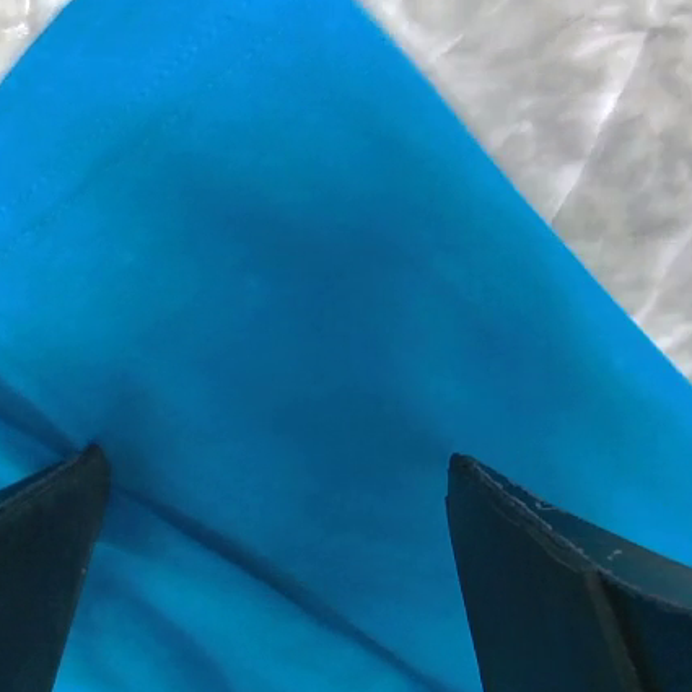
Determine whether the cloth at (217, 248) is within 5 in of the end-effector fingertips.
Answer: yes
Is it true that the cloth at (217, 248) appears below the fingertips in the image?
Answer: no
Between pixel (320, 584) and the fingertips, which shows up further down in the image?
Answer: pixel (320, 584)
